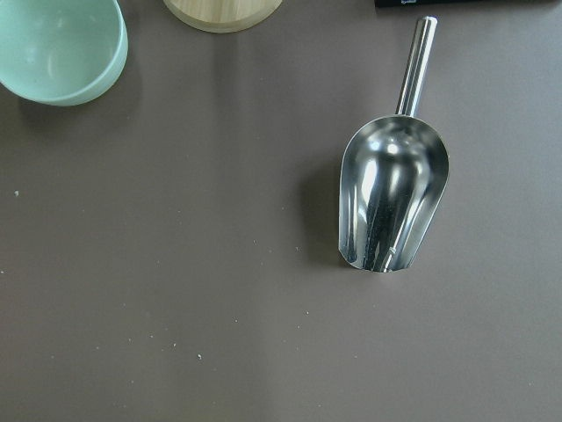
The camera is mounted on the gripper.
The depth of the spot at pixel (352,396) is 38.3 cm.
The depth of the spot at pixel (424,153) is 37.3 cm.
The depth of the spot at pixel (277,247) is 40.4 cm.
